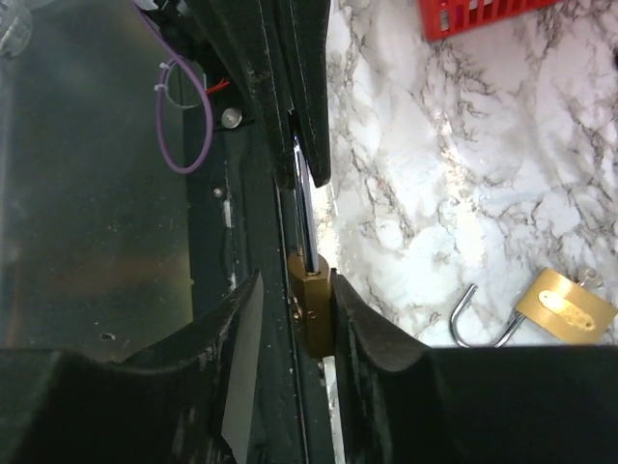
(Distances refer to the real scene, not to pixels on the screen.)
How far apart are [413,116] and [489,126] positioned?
0.08m

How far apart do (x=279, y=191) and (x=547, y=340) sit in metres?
0.32

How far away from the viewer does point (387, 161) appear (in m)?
0.43

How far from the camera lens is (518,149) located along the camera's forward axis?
39.1 centimetres

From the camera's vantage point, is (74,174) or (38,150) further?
(38,150)

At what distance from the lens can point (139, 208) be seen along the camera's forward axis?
1.730 feet

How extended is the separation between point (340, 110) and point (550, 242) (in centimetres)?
27.1

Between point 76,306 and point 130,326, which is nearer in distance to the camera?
point 130,326

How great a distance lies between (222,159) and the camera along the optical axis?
0.50 metres

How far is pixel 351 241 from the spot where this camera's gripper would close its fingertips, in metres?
0.28

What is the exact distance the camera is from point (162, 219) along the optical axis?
0.51m

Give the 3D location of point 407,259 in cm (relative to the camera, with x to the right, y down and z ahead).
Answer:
(10.2, 2.7, 40.5)

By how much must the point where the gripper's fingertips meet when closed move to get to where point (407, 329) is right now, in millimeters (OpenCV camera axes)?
(105, 79, 243)

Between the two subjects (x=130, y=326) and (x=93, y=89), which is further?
(x=93, y=89)

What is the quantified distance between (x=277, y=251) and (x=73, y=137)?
1.332 feet

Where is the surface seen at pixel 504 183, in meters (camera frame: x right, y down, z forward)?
(0.199, -0.052, 0.389)

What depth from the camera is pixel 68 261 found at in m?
0.55

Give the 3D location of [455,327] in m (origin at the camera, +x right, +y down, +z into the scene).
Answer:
(0.142, 0.092, 0.374)

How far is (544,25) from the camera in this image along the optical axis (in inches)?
15.98

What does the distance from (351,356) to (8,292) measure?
2.261 ft

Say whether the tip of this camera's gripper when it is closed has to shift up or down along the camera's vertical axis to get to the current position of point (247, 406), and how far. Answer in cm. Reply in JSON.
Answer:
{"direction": "down", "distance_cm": 3.2}

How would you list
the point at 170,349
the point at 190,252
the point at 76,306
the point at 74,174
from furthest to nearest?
1. the point at 74,174
2. the point at 76,306
3. the point at 190,252
4. the point at 170,349

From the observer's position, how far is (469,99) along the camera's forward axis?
16.38 inches

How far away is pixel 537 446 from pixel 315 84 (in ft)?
0.28

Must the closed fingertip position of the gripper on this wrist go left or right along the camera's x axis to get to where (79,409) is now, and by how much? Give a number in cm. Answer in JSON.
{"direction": "left", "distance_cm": 1.8}

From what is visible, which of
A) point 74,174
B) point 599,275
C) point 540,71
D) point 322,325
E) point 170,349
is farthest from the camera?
point 74,174

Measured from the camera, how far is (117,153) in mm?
561
